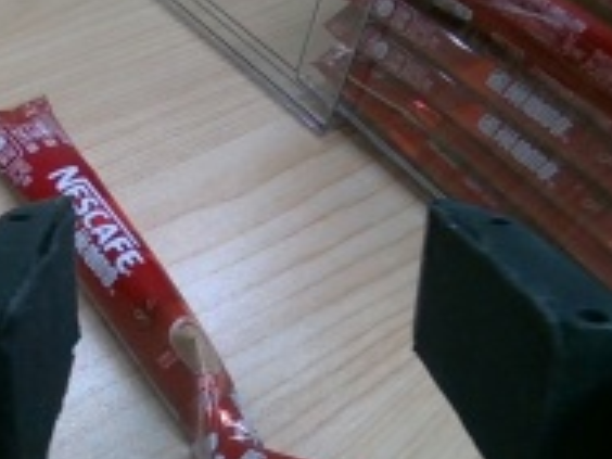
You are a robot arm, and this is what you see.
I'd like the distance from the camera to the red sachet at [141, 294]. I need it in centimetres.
Somewhere near 15.4 cm.
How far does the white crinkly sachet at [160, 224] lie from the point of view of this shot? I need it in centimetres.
I don't see a white crinkly sachet.
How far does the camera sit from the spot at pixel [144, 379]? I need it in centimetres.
Its depth is about 15.9 cm.
